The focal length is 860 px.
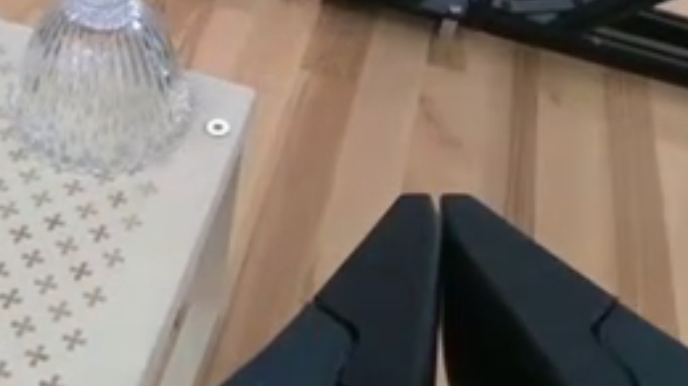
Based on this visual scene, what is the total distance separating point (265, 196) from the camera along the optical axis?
0.542 meters

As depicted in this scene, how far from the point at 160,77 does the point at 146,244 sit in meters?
0.064

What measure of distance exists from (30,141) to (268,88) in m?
0.293

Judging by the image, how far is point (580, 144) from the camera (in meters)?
0.637

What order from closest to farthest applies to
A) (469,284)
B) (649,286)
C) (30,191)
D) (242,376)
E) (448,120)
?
(242,376) → (469,284) → (30,191) → (649,286) → (448,120)

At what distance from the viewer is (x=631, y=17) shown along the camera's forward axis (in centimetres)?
72.6

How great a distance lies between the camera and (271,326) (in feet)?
1.581

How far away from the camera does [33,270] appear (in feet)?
0.955

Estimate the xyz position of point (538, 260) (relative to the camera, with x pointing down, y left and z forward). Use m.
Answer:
(0.006, -0.019, 0.086)

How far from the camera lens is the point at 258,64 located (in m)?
0.618

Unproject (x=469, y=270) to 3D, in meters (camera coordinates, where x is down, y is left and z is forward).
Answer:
(0.008, -0.013, 0.087)

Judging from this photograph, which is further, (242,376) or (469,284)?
(469,284)

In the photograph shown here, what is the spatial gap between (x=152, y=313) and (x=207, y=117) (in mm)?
94

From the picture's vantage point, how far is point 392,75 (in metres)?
0.646

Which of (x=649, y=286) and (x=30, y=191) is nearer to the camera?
(x=30, y=191)

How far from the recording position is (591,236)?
57.3cm

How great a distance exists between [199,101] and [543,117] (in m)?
0.362

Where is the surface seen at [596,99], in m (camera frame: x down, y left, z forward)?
(-0.076, -0.202, 0.676)

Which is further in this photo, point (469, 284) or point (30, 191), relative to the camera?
point (30, 191)

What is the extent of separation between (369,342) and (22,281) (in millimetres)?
245

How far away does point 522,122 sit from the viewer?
638 millimetres

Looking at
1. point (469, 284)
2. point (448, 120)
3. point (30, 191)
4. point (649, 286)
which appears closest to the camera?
point (469, 284)

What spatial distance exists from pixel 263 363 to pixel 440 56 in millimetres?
624
